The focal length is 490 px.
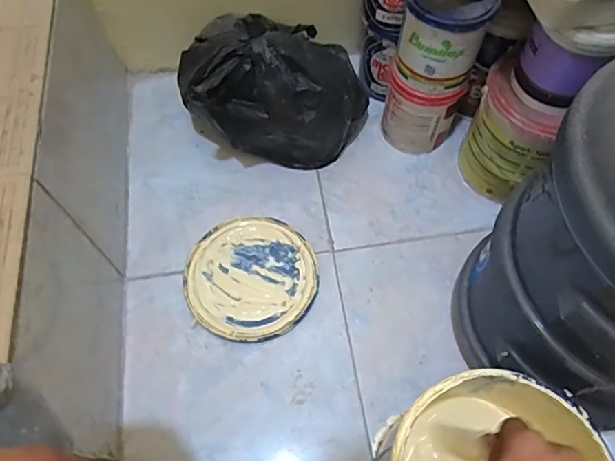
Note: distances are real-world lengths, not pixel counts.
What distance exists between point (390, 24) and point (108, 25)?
42.5 centimetres

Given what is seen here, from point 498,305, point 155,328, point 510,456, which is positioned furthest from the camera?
point 155,328

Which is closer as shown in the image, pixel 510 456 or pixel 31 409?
pixel 31 409

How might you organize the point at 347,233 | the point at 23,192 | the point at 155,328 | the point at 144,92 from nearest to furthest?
the point at 23,192 → the point at 155,328 → the point at 347,233 → the point at 144,92

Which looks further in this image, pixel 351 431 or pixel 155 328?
pixel 155 328

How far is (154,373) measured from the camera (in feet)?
2.035

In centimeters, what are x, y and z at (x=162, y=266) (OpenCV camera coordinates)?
(-20.0, 5.0, 67.9)

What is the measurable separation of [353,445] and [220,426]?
6.28 inches

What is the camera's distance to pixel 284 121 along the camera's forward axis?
65.6cm

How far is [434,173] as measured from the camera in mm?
758

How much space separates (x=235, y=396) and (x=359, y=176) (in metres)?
0.371

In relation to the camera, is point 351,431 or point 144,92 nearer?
point 351,431

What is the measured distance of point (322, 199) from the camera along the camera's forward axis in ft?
2.435

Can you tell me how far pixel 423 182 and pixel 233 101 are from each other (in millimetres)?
310

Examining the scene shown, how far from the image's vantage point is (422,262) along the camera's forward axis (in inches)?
27.01

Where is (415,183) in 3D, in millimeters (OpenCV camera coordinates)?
(166, -72, 751)

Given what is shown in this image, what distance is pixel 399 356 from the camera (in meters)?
0.627

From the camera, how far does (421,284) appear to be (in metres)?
0.671

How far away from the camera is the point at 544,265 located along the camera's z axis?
1.393 feet

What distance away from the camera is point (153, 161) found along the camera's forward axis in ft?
2.516

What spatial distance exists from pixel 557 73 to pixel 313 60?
0.299 metres

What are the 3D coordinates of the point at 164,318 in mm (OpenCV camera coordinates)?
(-189, 116, 646)

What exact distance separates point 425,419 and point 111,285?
41.6 centimetres
